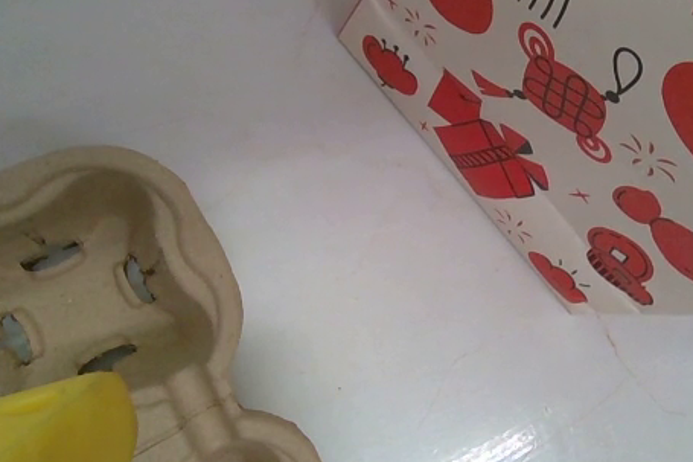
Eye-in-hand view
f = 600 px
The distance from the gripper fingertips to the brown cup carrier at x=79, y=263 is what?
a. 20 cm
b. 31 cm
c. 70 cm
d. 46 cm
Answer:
a
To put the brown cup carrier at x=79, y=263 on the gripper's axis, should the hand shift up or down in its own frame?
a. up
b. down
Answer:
b
